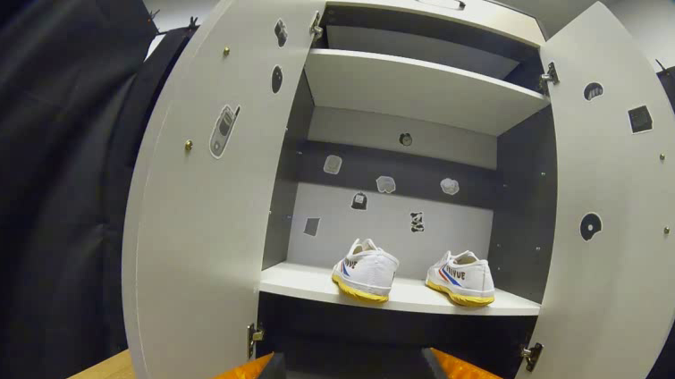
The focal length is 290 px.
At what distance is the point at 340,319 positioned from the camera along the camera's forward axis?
0.653 m

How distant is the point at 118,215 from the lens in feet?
2.413

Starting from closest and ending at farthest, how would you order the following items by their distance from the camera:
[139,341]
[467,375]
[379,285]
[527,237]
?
[467,375], [139,341], [379,285], [527,237]

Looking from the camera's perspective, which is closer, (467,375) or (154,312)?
(467,375)

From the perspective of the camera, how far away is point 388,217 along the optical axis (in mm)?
676

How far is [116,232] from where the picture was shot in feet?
2.381

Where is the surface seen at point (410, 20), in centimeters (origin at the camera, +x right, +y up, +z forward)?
(15.0, 43.1, 51.2)

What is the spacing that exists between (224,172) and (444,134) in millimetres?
608

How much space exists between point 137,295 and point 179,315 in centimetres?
6.2

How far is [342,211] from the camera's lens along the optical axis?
68.2cm

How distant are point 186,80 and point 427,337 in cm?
80.4

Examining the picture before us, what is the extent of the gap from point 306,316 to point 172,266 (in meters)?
0.563

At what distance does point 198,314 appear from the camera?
216 millimetres

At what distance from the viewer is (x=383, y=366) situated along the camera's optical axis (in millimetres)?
523

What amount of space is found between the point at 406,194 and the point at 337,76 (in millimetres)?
353

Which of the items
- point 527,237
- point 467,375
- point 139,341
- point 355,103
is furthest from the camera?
point 355,103

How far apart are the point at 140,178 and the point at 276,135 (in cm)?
25.8

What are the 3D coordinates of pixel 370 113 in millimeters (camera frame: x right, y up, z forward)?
(83, 225, 718)

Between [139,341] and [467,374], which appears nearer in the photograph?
[467,374]

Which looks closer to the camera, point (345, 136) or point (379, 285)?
point (379, 285)

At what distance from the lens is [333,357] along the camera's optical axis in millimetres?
551

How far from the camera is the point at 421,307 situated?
14.93 inches

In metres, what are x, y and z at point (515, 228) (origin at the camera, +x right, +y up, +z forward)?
(0.397, -0.087, 0.546)
